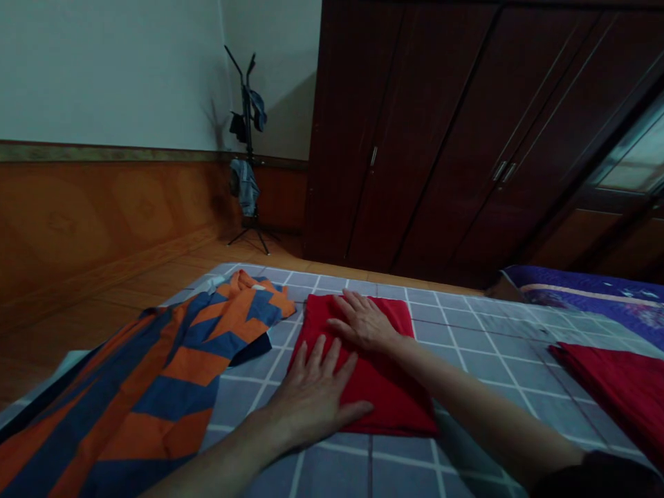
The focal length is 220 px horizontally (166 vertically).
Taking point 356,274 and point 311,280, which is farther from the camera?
point 356,274

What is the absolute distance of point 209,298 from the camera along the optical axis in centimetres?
38.6

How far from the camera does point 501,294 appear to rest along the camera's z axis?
100.9cm

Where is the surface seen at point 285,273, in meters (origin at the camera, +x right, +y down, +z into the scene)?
(-0.116, 0.083, 0.559)

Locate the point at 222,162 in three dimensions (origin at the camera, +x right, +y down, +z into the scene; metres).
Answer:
(-0.908, -0.960, 1.855)

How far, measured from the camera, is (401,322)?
40.3 cm

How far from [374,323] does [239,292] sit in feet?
0.835

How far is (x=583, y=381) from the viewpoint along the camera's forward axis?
32.7 cm

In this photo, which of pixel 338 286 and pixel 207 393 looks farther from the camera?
pixel 338 286

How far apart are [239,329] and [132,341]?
153 mm

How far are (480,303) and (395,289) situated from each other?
0.208m

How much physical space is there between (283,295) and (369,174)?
1.163 m

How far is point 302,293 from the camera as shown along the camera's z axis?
0.499 m

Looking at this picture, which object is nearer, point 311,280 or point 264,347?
point 264,347

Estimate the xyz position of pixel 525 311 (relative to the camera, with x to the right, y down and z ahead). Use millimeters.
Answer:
(458, 197, 486)

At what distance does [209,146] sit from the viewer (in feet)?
5.314

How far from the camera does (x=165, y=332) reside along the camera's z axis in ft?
1.125

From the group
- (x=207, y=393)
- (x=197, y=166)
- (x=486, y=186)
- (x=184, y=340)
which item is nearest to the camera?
(x=207, y=393)

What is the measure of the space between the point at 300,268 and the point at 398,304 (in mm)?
1289

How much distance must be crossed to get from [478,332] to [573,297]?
0.850 meters

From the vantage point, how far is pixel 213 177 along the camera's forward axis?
1801 millimetres

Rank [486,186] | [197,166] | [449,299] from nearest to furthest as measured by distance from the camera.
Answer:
[449,299]
[486,186]
[197,166]

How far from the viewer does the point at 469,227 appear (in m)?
1.312
